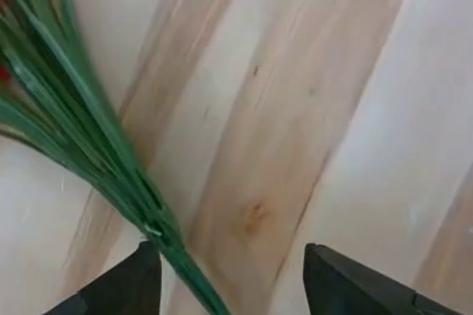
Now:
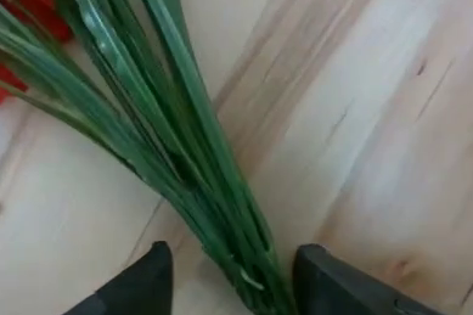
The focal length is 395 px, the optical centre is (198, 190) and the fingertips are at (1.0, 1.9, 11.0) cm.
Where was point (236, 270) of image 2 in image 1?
[142, 224]
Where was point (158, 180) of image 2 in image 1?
[84, 173]
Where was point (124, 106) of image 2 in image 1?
[55, 124]
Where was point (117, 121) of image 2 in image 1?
[49, 135]
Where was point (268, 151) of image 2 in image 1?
[160, 140]
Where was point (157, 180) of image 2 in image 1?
[83, 173]
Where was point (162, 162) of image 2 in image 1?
[85, 160]
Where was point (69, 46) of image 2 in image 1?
[10, 82]
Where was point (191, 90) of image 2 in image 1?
[93, 113]
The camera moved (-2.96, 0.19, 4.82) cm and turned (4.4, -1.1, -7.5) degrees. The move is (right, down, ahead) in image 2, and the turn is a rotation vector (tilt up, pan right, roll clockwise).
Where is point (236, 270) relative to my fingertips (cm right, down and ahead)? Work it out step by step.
In image 1: (142, 224)
Lens distortion: small
Without the rotation = (142, 224) rotated by (-4.4, 1.1, 7.5) degrees = (143, 247)
Parallax in x = 143 - 236 = -93 px
Pixels from centre = 143 - 198 = -55 px
Depth = (focal length × move right - pixels from centre × move ahead) / parallax = (395 × (-2.96) - (-55) × 4.82) / (-93) = (-1169.2 - (-265.1)) / (-93) = -904.1 / (-93) = 9.7 cm
Right of the camera = (x - centre x) × depth / focal length = (236 - 198) × 9.7 / 395 = 0.9 cm
Down from the camera = (y - centre y) × depth / focal length = (270 - 190) × 9.7 / 395 = 2.0 cm
Offset = (right, down, depth) - fingertips = (0.9, 2.0, 9.7) - (1.0, 1.9, 11.0) = (-0.1, 0.1, -1.3) cm
Between the fingers? yes
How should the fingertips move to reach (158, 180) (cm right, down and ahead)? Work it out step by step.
In image 1: (84, 173)
Lens distortion: small
Without the rotation = (84, 173) rotated by (-4.4, 1.1, 7.5) degrees = (94, 189)
Parallax in x = 94 - 158 = -64 px
Pixels from centre = 94 - 198 = -104 px
Depth = (focal length × move right - pixels from centre × move ahead) / parallax = (395 × (-2.96) - (-104) × 4.82) / (-64) = (-1169.2 - (-501.28)) / (-64) = -667.92 / (-64) = 10.4 cm
Right of the camera = (x - centre x) × depth / focal length = (158 - 198) × 10.4 / 395 = -1.1 cm
Down from the camera = (y - centre y) × depth / focal length = (180 - 190) × 10.4 / 395 = -0.3 cm
Offset = (right, down, depth) - fingertips = (-1.1, -0.3, 10.4) - (1.0, 1.9, 11.0) = (-2.1, -2.2, -0.6) cm
Between the fingers? no
